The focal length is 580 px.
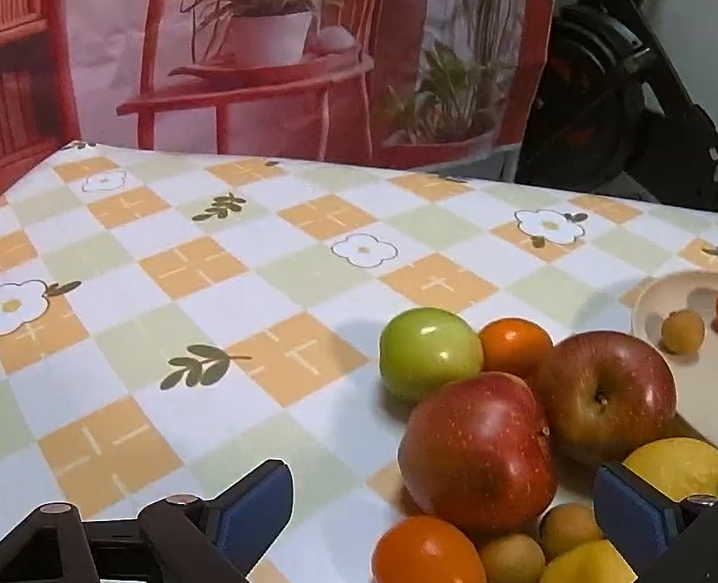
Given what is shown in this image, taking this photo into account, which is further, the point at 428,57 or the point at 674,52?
the point at 674,52

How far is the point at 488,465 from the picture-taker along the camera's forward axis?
19.1 centimetres

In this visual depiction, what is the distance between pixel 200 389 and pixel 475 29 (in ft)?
3.40

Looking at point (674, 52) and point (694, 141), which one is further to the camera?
point (674, 52)

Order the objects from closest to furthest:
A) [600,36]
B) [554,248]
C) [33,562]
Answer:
[33,562]
[554,248]
[600,36]

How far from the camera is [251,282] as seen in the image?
35.3 cm

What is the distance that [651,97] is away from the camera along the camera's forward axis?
1.20 meters

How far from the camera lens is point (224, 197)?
44.4 cm

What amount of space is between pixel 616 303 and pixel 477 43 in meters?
0.91

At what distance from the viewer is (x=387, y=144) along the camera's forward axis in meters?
1.11

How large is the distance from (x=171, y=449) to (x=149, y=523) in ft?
0.56

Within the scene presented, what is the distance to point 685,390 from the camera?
28.1cm

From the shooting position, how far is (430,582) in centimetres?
17.3

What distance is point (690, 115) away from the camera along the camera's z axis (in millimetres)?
954

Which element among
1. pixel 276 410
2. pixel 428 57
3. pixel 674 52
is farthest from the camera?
pixel 674 52

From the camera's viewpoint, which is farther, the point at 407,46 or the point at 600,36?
the point at 600,36

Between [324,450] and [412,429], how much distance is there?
58 millimetres

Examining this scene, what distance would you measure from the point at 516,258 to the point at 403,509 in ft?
0.72

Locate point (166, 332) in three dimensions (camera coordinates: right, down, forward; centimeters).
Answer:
(-10.8, 2.1, 31.1)

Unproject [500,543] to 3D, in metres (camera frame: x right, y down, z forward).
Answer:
(0.049, 0.090, 0.190)

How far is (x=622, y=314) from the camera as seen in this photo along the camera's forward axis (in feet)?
1.14

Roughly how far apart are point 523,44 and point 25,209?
43.11 inches

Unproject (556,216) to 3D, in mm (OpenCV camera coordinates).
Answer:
(160, -63, 452)
